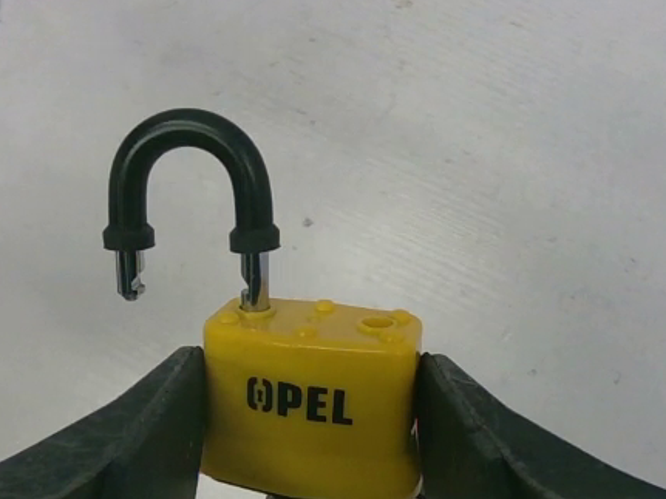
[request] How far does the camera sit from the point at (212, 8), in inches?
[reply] 14.4 in
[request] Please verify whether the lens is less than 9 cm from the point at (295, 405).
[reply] no
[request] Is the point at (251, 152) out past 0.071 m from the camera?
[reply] yes
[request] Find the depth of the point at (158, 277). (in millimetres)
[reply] 351 mm
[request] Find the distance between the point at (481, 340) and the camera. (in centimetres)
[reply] 32.3 cm
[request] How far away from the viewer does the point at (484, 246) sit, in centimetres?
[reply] 32.9 cm
